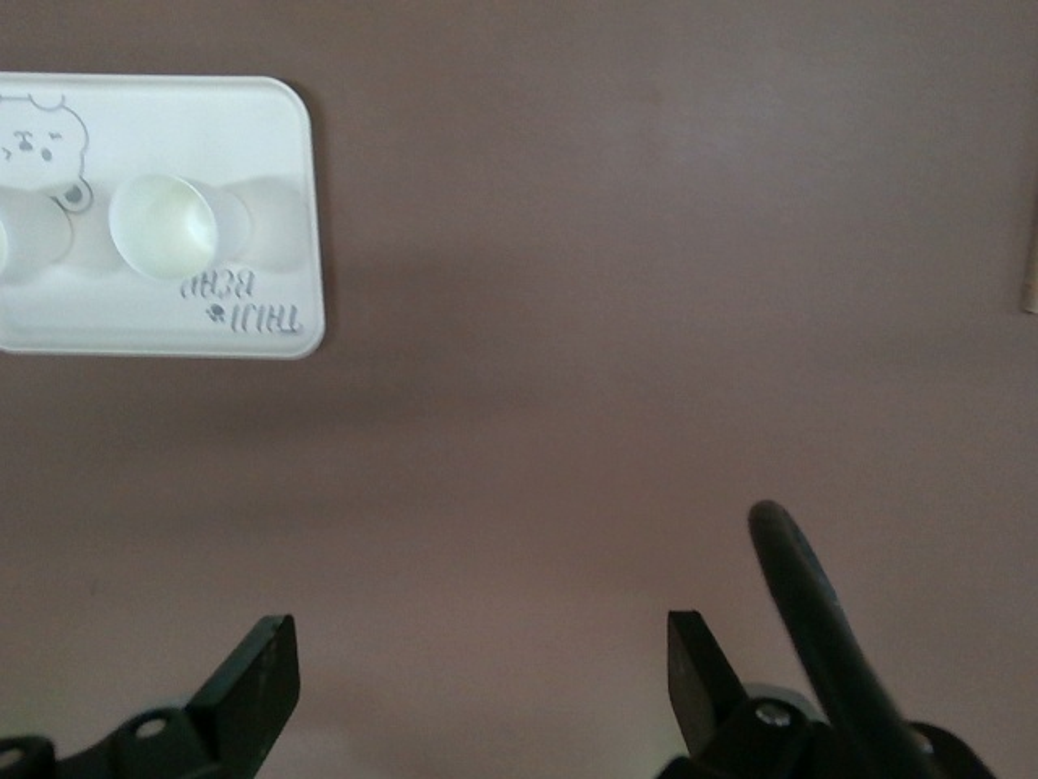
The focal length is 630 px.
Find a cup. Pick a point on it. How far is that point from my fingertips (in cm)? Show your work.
Where the fingertips would meet: at (481, 620), depth ≈ 16.4 cm
Cup: at (164, 223), depth ≈ 47.2 cm
Ahead = object depth - fingertip depth = 47.2 - 16.4 = 30.8 cm
Right of the fingertips ≈ -26.1 cm
Down from the fingertips ≈ -18.8 cm
Straight-line distance = √(ahead² + right² + down²) = √(30.8² + (-26.1)² + (-18.8)²) = 44.5 cm
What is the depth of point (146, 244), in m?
0.46
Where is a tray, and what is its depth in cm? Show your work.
Pixel: (98, 325)
Edges: (160, 355), (165, 76)
Size in pixels = √((165 - 160)² + (355 - 76)²) = 279 px
Actual size ≈ 22.6 cm
Distance from the camera = focal length × actual size / size in pixels = 630 × 22.6 / 279 = 51.0 cm
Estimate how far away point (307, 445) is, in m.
0.57
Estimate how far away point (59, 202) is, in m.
0.51
